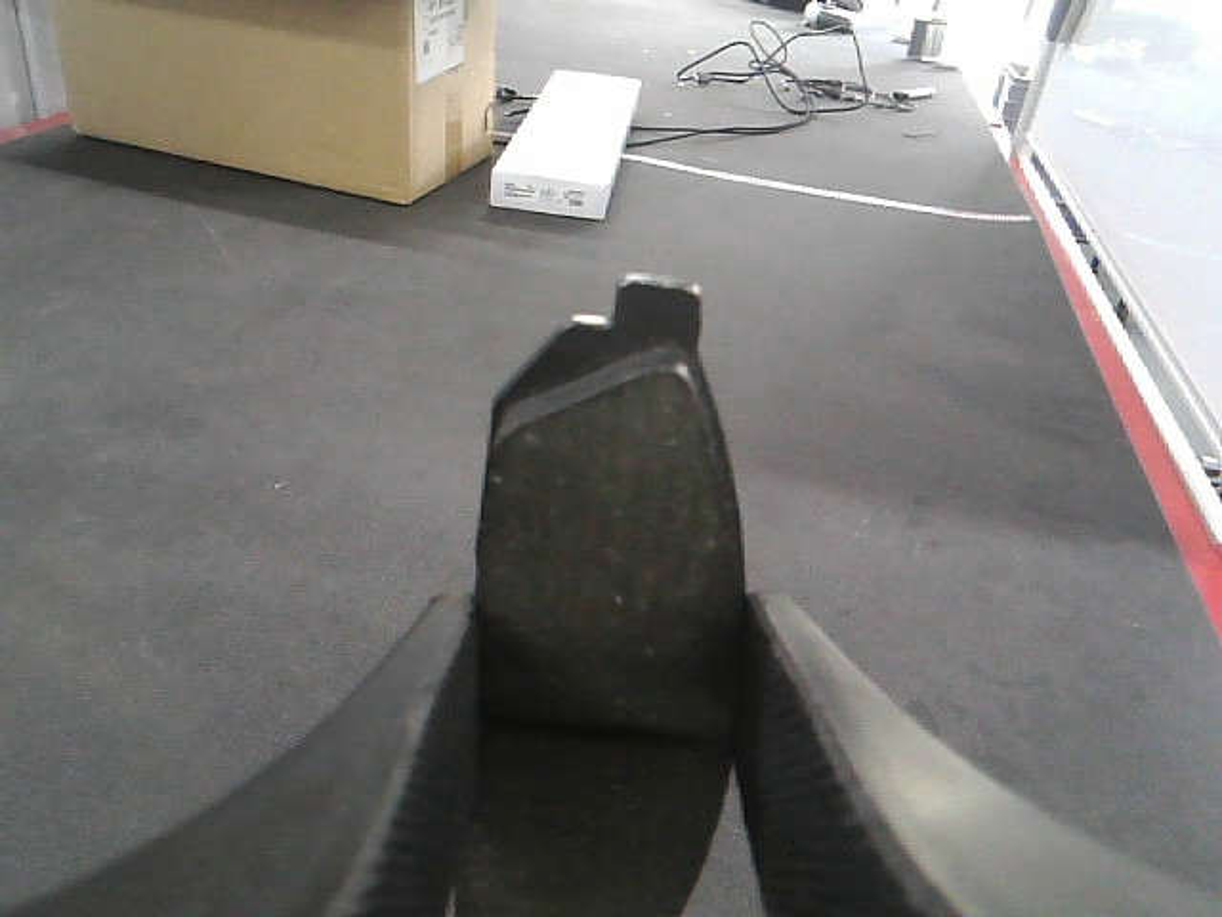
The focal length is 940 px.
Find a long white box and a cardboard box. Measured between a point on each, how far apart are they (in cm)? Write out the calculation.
Long white box: pixel (566, 146), depth ≈ 118.6 cm
Cardboard box: pixel (270, 98), depth ≈ 105.8 cm
Difference in the image plane ≈ 32.3 cm
Depth difference = 118.6 - 105.8 = 12.8 cm
Distance = sqrt(difference in the image plane^2 + depth difference^2) = sqrt(32.3^2 + 12.8^2) = 34.7 cm
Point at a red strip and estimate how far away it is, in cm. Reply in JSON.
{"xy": [1125, 394], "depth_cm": 85.7}
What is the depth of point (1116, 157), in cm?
117.1
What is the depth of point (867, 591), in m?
0.585
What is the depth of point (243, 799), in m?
0.077
